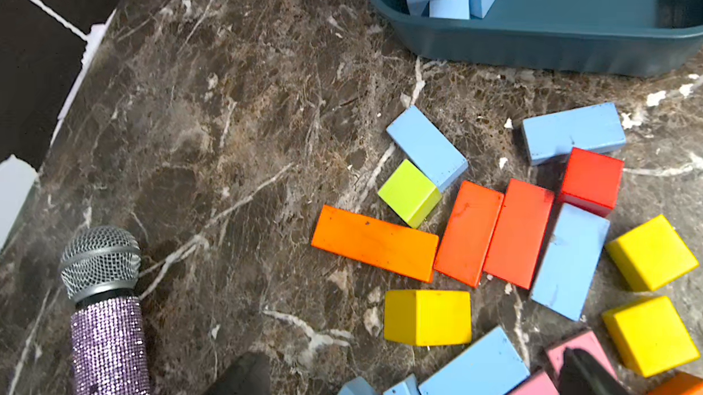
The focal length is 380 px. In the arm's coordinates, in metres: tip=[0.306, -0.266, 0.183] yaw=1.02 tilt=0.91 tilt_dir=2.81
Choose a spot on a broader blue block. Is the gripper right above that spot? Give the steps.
Broader blue block: at (475, 380)
Where the gripper would land: (475, 342)
Gap right in the image ≈ -0.002 m
Gap up in the image ≈ -0.019 m
Image right, in the arm's axes = (cos(yaw), sin(yaw)) = (cos(1.02), sin(1.02)) = (0.523, 0.852)
Image up, in the arm's axes = (-sin(yaw), cos(yaw)) = (-0.852, 0.523)
Move = gap right × image right + gap up × image up = -0.002 × (0.523, 0.852) + (-0.019) × (-0.852, 0.523) = (0.015, -0.012) m
Goal = tip + move = (0.306, -0.266) + (0.015, -0.012) = (0.321, -0.278) m
Length of the move = √(0.015² + (-0.012)²) = 0.019 m
Lined up (within 0.02 m)? 0.019 < 0.02, so yes
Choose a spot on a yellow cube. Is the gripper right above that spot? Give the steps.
Yellow cube: at (649, 333)
Where the gripper would land: (475, 342)
Gap right in the image ≈ 0.091 m
Gap up in the image ≈ 0.005 m
Image right, in the arm's axes = (cos(yaw), sin(yaw)) = (cos(1.02), sin(1.02)) = (0.523, 0.852)
Image up, in the arm's axes = (-sin(yaw), cos(yaw)) = (-0.852, 0.523)
Move = gap right × image right + gap up × image up = 0.091 × (0.523, 0.852) + 0.005 × (-0.852, 0.523) = (0.043, 0.080) m
Goal = tip + move = (0.306, -0.266) + (0.043, 0.080) = (0.349, -0.186) m
Length of the move = √(0.043² + 0.080²) = 0.091 m
Lined up (within 0.02 m)? 0.091 ≥ 0.02, so no
